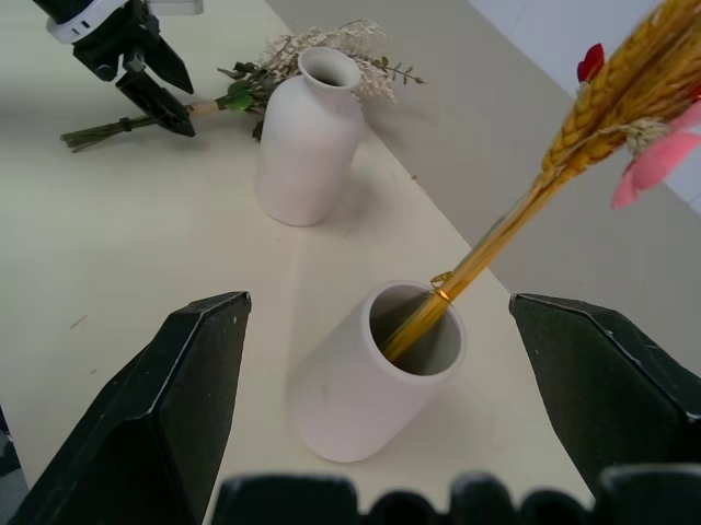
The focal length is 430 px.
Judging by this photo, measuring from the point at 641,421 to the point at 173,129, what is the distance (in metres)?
0.399

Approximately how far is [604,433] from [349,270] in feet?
1.056

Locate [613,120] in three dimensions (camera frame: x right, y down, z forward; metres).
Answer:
(0.093, -0.049, 0.149)

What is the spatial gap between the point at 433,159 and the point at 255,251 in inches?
10.01

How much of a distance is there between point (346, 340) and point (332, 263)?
0.176 metres

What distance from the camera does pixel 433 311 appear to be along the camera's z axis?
221 millimetres

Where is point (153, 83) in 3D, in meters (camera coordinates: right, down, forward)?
(-0.155, -0.144, 0.347)

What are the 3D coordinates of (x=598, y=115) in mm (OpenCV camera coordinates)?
(89, -52, 152)

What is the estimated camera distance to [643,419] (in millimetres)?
63

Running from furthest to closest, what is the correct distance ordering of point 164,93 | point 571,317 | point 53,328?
point 164,93 > point 53,328 > point 571,317

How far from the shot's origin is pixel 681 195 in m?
0.609

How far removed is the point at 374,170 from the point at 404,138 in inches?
3.01

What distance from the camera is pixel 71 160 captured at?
362 mm

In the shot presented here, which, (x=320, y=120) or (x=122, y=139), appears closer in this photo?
(x=320, y=120)

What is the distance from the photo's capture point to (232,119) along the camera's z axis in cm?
44.4

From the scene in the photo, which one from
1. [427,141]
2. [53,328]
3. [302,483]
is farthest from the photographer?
[427,141]

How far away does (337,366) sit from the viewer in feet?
0.740

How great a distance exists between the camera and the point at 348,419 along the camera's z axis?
0.241 m

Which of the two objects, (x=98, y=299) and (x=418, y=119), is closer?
(x=98, y=299)

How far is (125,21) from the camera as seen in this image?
0.311 metres

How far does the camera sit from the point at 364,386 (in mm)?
212

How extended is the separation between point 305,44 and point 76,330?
32.9 cm

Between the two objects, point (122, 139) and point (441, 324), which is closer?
point (441, 324)
